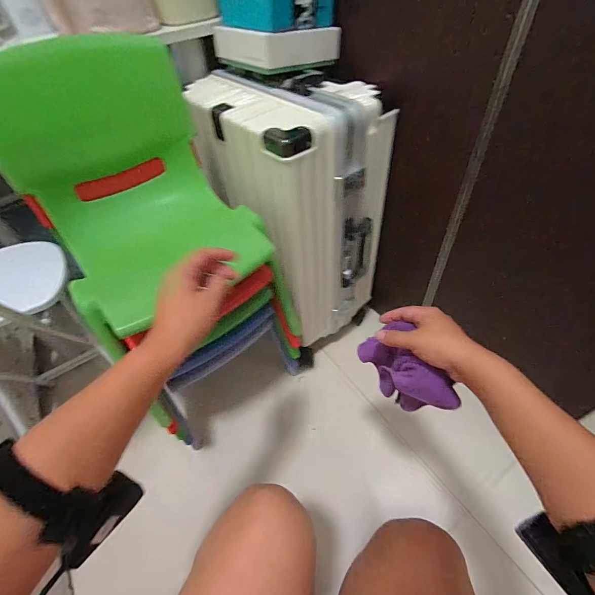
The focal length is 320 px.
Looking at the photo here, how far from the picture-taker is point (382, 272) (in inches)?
35.80

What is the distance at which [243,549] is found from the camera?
1.095 ft

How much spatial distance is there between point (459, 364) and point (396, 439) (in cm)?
59.5

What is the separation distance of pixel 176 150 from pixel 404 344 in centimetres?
53.8

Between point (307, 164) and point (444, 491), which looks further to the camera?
point (444, 491)

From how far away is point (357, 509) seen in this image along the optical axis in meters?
0.799

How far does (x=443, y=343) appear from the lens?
35.7cm

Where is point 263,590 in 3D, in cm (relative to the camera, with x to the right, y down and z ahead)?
(-3.3, 28.8, 31.9)

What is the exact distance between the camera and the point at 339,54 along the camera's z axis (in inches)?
25.30

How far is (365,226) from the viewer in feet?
2.338

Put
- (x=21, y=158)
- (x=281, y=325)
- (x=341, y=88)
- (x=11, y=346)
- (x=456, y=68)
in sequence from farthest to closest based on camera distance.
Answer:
(x=11, y=346) > (x=281, y=325) > (x=341, y=88) > (x=456, y=68) > (x=21, y=158)

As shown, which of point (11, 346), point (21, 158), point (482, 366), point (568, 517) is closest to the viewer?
point (568, 517)

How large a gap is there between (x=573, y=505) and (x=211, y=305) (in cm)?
34.4

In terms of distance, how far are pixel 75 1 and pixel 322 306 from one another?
0.749 meters

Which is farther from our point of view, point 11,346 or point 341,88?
point 11,346

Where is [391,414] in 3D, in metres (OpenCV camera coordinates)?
(0.254, 0.315, 0.873)

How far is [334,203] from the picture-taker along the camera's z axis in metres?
0.621

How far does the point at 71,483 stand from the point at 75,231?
0.449 m

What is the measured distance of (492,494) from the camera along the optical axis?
704mm

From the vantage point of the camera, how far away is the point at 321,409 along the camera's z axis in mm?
909

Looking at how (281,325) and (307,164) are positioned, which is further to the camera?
(281,325)

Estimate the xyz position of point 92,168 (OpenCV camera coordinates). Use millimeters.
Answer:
(-350, -220, 553)

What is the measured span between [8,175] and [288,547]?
1.991 ft
